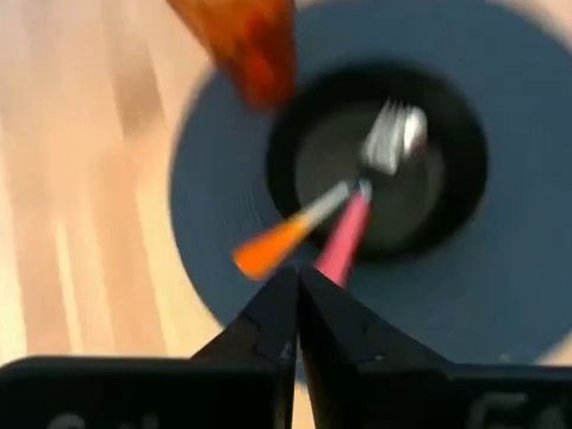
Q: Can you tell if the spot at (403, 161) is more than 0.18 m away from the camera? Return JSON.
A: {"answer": true}
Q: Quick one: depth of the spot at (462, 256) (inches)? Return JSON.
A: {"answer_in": 12.9}
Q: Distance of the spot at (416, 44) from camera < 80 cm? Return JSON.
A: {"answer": true}
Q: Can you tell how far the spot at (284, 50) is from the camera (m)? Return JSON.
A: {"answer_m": 0.312}
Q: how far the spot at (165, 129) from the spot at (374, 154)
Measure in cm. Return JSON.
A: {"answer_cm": 19.1}
